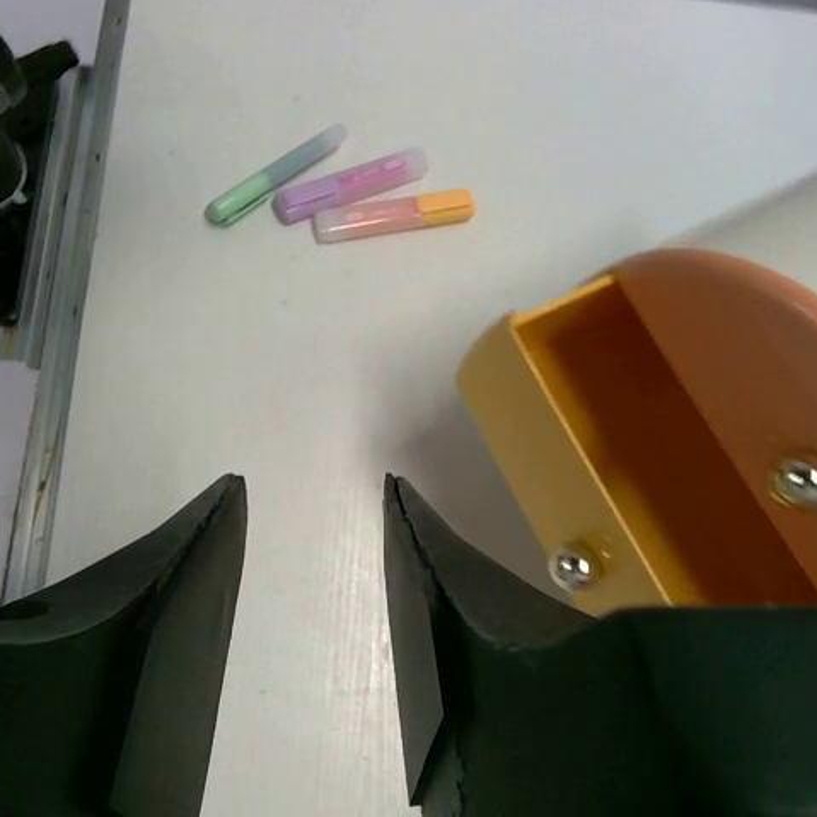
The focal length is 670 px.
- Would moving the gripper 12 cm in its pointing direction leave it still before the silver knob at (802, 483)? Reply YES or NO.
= NO
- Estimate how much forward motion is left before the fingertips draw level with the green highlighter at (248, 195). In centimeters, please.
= 33.3
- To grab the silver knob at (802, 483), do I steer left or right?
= right
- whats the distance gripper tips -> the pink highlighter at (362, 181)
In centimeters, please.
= 38.4
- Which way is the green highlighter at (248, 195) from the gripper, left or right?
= left
